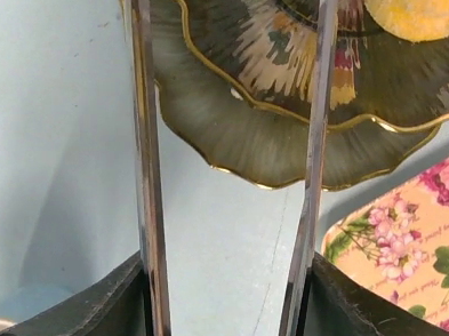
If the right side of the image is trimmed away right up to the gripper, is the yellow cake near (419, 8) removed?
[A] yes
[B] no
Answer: [A] yes
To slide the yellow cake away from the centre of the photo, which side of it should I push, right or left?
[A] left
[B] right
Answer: [A] left
